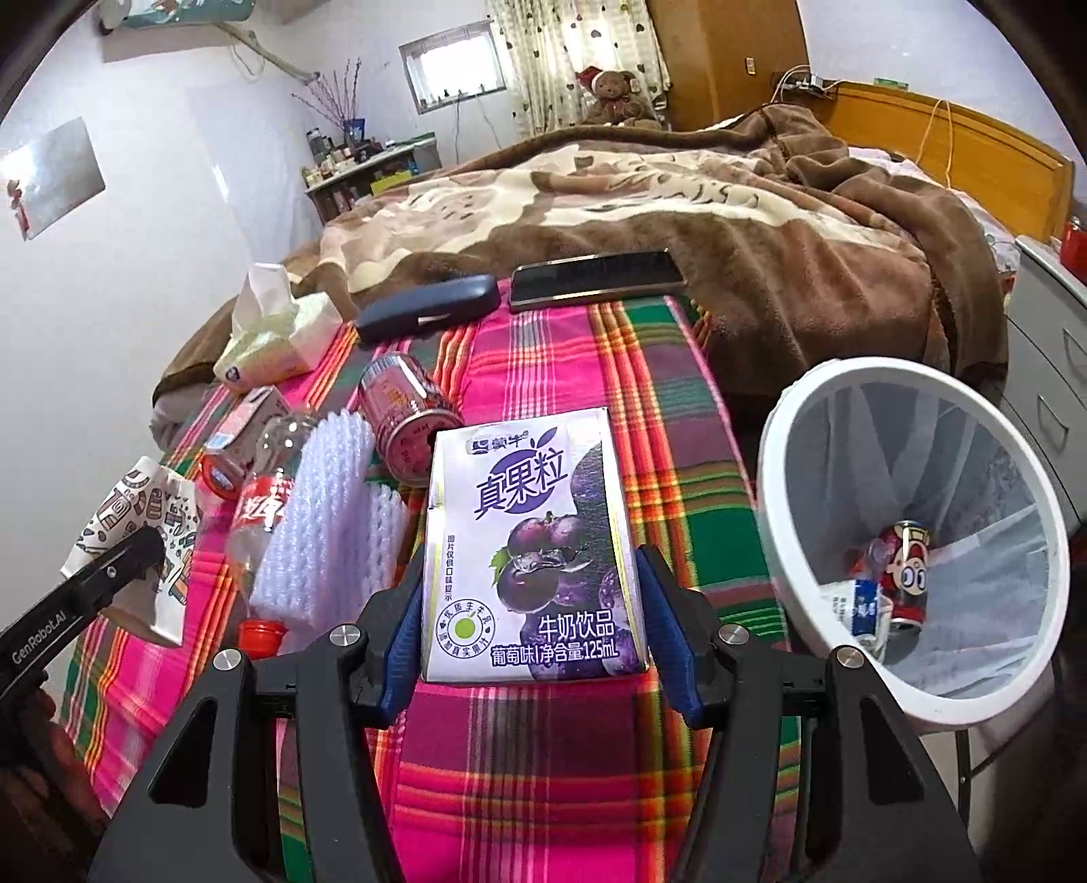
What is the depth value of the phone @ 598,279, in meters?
0.343 m.

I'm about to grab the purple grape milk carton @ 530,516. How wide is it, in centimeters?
4.8 cm.

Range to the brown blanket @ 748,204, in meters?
0.534 m.

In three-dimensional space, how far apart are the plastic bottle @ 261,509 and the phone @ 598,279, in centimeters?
31.2 cm.

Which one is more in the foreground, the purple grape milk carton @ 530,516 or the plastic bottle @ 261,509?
The purple grape milk carton.

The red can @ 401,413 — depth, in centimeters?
20.4 cm.

